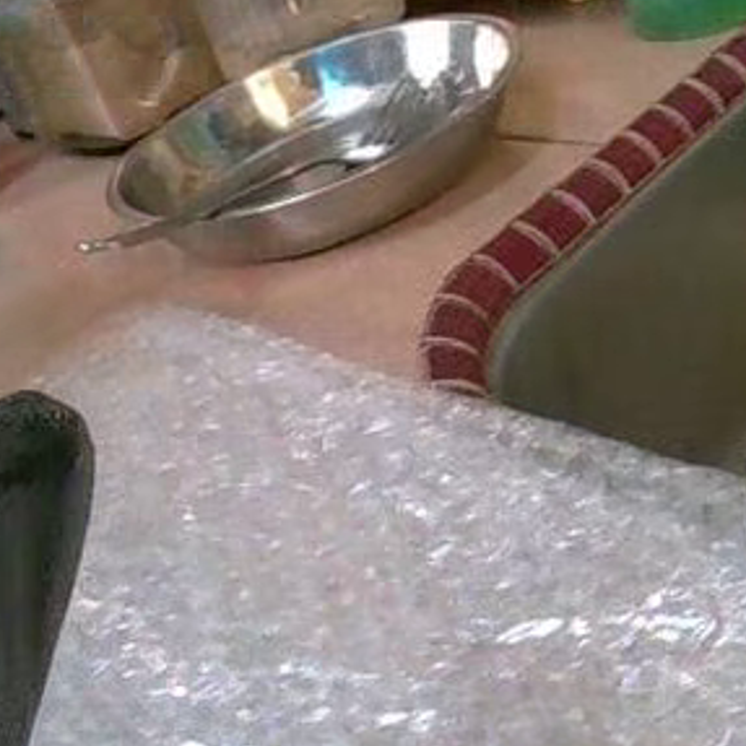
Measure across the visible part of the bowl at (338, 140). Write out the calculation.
Physical span ≈ 14.3 cm
Edge pixels: (132, 223), (511, 71)
Apparent span = √((511 - 132)² + (223 - 71)²) = 408 px
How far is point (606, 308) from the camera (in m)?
0.331
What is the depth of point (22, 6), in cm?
48.1
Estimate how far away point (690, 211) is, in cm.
35.2
